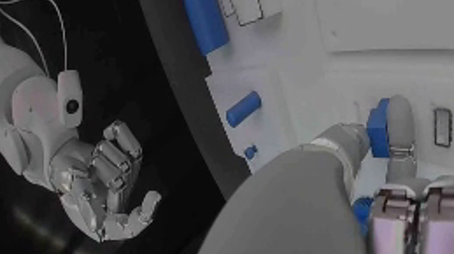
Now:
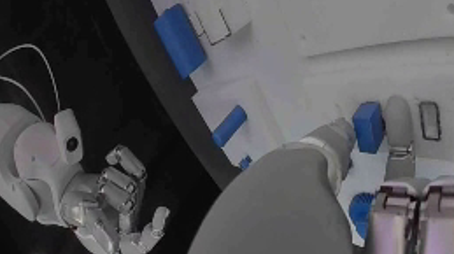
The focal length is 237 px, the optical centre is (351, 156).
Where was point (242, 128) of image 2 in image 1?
[254, 115]
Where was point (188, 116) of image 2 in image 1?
[196, 98]
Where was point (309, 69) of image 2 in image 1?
[332, 65]
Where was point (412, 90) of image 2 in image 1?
[429, 96]
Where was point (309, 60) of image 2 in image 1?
[334, 56]
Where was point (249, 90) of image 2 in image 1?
[268, 77]
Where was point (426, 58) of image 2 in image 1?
[445, 69]
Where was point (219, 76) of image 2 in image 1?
[239, 60]
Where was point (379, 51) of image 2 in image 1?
[402, 57]
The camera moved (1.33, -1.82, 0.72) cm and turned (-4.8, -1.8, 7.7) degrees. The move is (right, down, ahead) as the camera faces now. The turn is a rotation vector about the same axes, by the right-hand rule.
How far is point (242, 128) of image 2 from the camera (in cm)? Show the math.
Match in image 1: (254, 115)
Lens distortion: too large to triangulate
Depth ~ 24.6 cm
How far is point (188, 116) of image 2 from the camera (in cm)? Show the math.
Match in image 1: (196, 98)
Lens distortion: too large to triangulate
Depth ~ 37.6 cm
